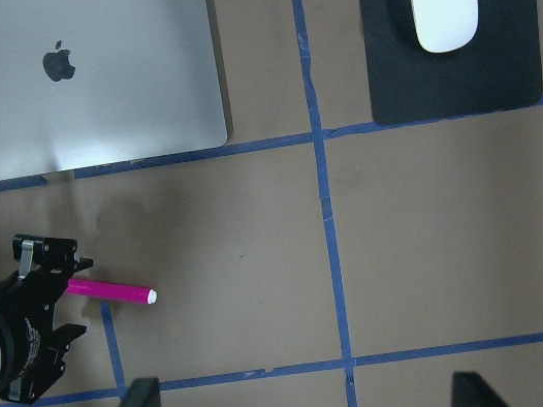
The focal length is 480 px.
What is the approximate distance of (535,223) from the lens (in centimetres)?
48.4

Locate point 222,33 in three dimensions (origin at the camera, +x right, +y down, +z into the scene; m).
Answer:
(-0.048, -0.165, 0.469)

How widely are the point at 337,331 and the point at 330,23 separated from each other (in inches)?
12.22

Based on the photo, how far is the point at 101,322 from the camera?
511 mm

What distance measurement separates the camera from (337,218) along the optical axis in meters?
0.49

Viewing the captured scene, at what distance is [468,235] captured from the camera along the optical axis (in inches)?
19.20

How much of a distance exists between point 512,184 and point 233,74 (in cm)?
29.7

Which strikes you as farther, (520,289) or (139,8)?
(520,289)

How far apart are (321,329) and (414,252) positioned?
0.12 metres

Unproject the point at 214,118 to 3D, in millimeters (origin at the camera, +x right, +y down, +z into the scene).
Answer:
(-56, -83, 471)

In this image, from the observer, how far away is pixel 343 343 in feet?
1.66

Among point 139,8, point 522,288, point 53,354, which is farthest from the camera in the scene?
point 522,288

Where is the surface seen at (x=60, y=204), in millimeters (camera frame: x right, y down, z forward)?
(-219, 1, 496)

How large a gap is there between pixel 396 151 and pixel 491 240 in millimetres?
133

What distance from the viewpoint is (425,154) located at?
1.571 ft

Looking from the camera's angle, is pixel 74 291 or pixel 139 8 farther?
pixel 74 291

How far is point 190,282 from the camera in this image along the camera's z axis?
1.648ft

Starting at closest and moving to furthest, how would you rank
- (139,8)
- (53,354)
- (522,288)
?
(53,354), (139,8), (522,288)

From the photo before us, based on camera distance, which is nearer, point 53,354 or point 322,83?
point 53,354

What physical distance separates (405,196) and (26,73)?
1.293 ft

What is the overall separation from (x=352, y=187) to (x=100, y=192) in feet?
0.84

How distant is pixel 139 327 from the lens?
20.10 inches

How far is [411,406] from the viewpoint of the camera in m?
0.51
